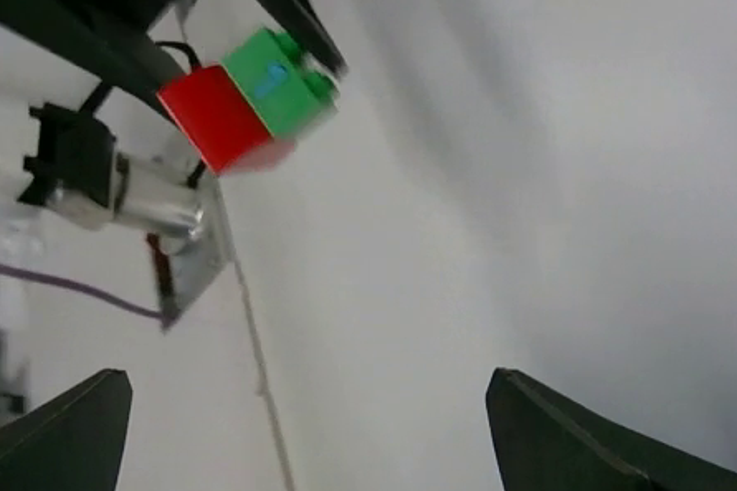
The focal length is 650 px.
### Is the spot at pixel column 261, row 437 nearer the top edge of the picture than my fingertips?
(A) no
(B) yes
(A) no

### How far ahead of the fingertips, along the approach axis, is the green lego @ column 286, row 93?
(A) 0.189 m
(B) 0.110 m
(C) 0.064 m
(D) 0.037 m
(B) 0.110 m

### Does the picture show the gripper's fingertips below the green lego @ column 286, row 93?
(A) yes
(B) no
(A) yes

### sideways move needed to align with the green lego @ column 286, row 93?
left: 0.007 m

